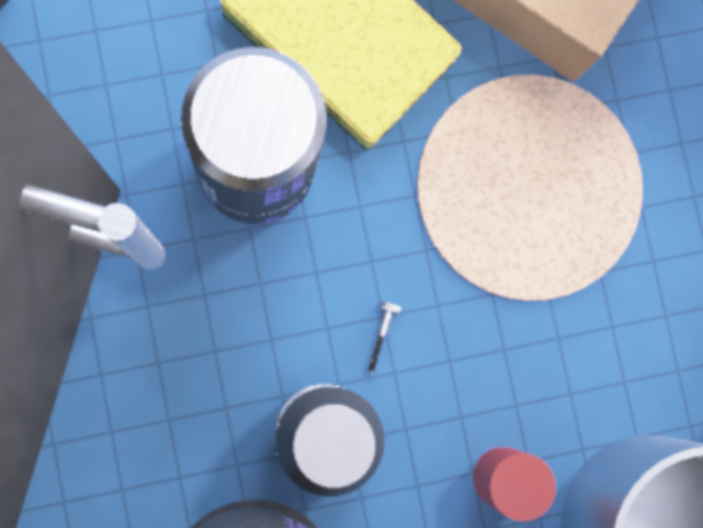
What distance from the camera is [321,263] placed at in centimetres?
65.8

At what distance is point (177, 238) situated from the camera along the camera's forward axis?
655mm

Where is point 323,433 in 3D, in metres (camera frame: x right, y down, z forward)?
(-0.010, 0.062, 0.542)

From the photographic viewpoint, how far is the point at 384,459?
654 millimetres

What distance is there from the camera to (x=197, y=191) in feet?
2.156

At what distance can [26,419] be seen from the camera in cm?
57.7

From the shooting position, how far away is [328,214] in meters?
0.660

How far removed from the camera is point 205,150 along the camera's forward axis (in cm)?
52.4

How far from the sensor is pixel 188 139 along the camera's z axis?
527mm

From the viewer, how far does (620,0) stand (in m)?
0.618
